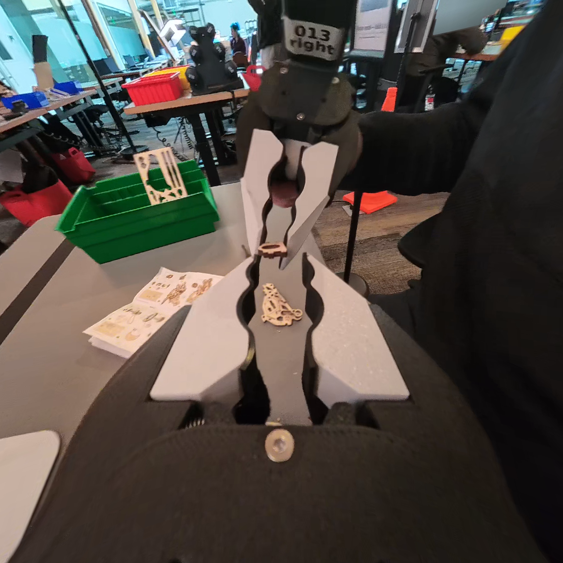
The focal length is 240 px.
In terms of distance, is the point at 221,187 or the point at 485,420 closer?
the point at 485,420

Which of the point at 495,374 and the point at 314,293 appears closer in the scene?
the point at 314,293

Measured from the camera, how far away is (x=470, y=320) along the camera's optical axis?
22.3 cm

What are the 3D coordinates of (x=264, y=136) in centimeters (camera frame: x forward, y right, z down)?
(17.8, -1.3, -10.9)

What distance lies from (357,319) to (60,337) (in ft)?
1.651

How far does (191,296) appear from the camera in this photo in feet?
1.346

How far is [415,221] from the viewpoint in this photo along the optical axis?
5.365 feet

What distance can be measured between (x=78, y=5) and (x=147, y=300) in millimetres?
7168

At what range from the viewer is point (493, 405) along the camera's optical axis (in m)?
0.203

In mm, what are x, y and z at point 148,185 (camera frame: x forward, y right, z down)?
(595, -334, -243)

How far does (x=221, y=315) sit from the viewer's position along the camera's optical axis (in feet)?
0.290

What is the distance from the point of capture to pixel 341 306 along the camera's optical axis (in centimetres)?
9.3

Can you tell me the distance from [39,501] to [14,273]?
0.511m

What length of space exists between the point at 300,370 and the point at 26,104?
11.175 feet

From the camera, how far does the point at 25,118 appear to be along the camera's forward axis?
1948mm

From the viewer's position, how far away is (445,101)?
225.0 centimetres

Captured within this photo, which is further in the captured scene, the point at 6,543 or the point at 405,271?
the point at 405,271
